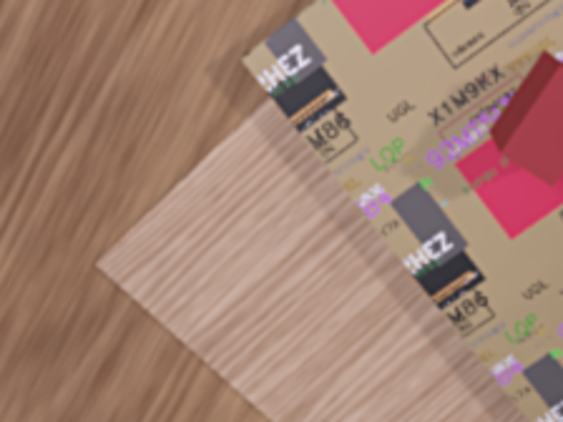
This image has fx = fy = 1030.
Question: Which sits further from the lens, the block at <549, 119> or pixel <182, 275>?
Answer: Pixel <182, 275>

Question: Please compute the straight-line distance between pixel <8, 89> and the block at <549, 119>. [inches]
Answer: 8.2 inches

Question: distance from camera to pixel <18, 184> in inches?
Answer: 17.0 inches

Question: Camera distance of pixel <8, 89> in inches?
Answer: 16.6 inches

